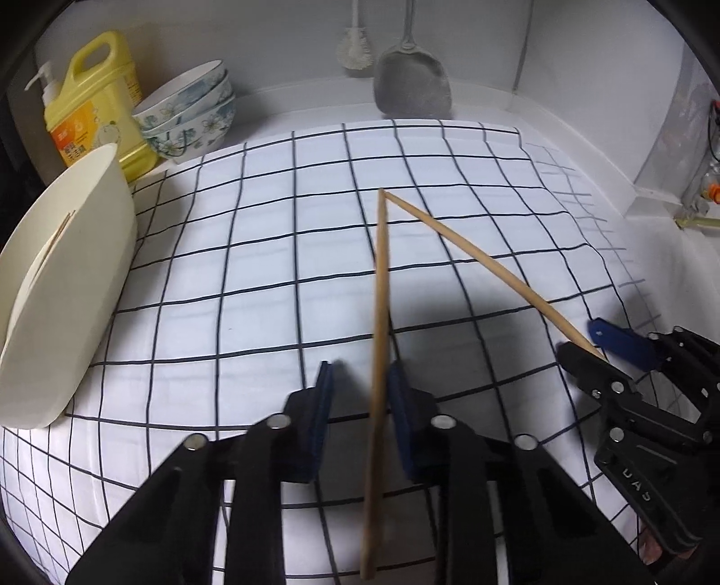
Can you tell if the spot at (302,166) is closer to the camera than the checked cloth at (279,251)? Yes or no?
No

How far is the metal spatula at (412,85) from me, looking through this camera, in millimetres? Leave out the unit.
237

Is the spot at (506,165) nearer the camera than the spot at (556,340), or is it the reverse?
spot at (556,340)

Please give distance of the spot at (236,389) from the checked cloth at (279,251). (in millimetres) Leave out the unit.
89

